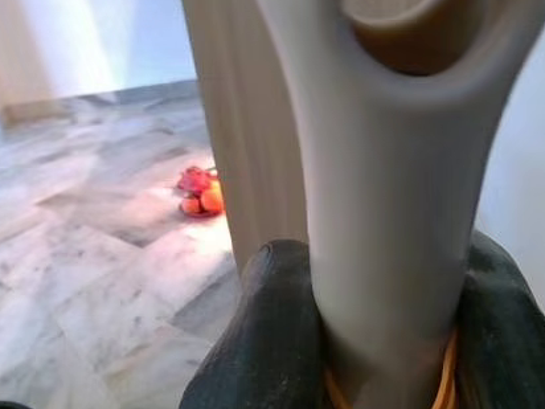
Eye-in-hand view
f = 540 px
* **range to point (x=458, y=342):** 7 centimeters
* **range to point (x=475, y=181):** 6 centimeters
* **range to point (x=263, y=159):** 106 centimeters
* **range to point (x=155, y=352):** 127 centimeters
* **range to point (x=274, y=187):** 109 centimeters
